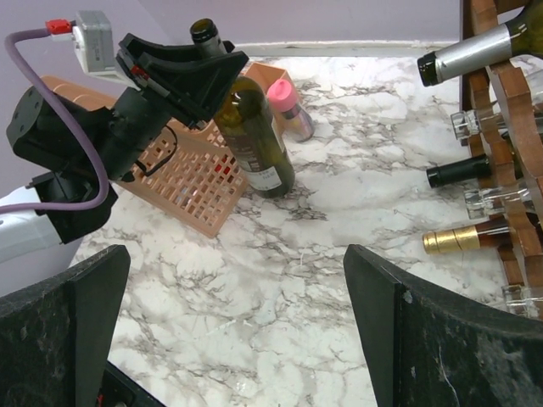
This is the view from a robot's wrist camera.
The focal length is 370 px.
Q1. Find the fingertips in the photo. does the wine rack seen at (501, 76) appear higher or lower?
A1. higher

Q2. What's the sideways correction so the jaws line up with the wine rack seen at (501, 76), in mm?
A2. 203 mm to the right

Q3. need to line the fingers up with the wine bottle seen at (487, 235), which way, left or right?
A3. right

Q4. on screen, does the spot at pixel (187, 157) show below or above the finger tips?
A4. above

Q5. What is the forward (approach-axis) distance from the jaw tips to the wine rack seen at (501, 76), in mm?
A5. 180 mm

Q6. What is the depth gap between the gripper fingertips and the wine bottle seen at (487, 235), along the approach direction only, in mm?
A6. 171 mm

